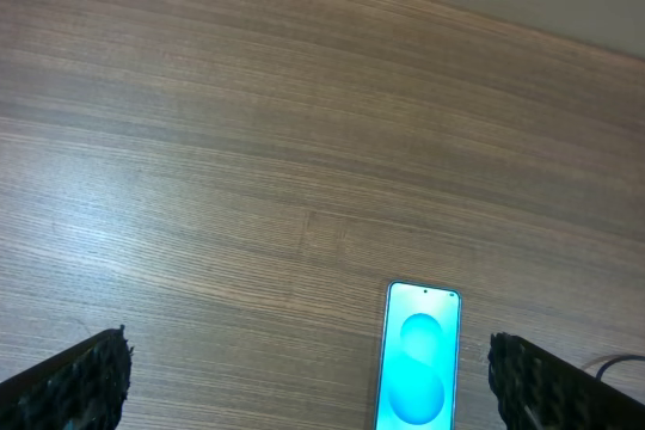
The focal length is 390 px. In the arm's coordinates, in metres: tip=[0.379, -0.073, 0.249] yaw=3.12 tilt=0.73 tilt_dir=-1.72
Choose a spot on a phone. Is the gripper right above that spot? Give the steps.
Phone: pixel (421, 330)
Spot straight below the gripper: (281, 330)
Gap right in the picture ≈ 0.128 m
Gap up in the picture ≈ 0.001 m
Picture right, in the arm's axes = (cos(yaw), sin(yaw)) = (cos(3.12), sin(3.12)) = (-1.000, 0.022)
Picture up, in the arm's axes = (-sin(yaw), cos(yaw)) = (-0.022, -1.000)
Move = gap right * picture right + gap up * picture up = 0.128 * (-1.000, 0.022) + 0.001 * (-0.022, -1.000) = (-0.128, 0.002) m
Target = tip + move = (0.379, -0.073) + (-0.128, 0.002) = (0.251, -0.071) m
Distance to move = sqrt((-0.128)^2 + 0.002^2) = 0.128 m
Lined up (within 0.02 m)? 0.128 >= 0.02, so no
